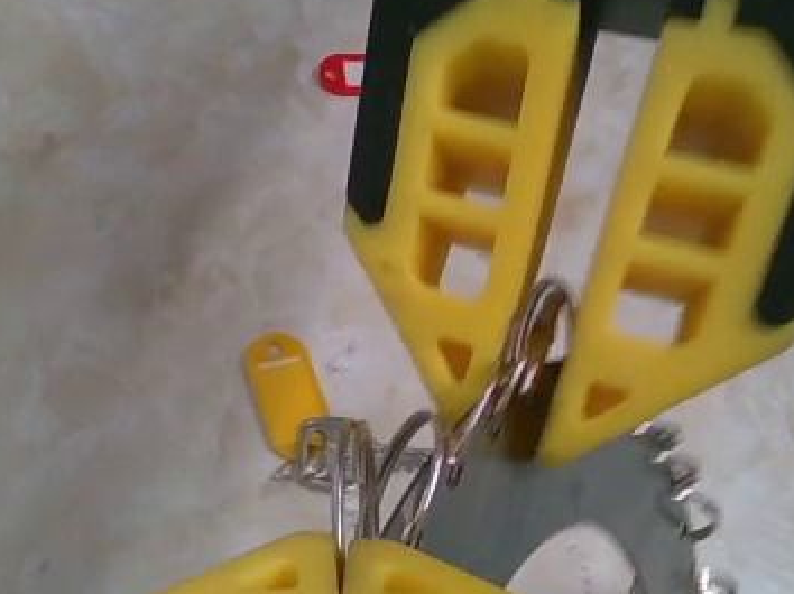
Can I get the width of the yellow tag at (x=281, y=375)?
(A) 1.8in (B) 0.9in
B
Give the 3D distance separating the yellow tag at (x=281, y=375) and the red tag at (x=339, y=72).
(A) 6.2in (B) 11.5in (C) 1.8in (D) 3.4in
A
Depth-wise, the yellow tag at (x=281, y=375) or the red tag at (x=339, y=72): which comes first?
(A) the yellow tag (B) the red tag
A
